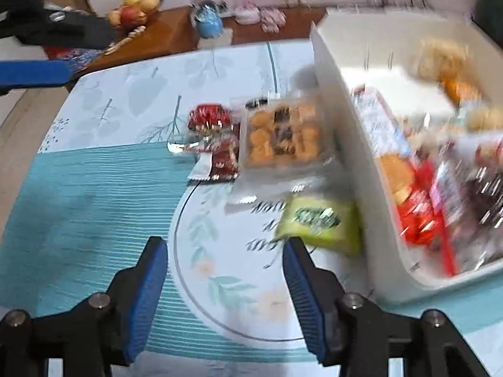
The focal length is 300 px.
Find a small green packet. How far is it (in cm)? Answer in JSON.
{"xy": [320, 218], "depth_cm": 23.3}
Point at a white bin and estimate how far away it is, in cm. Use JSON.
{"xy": [349, 134], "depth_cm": 22.7}
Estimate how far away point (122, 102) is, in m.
0.421
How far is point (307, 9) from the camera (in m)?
1.118
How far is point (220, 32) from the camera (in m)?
1.074
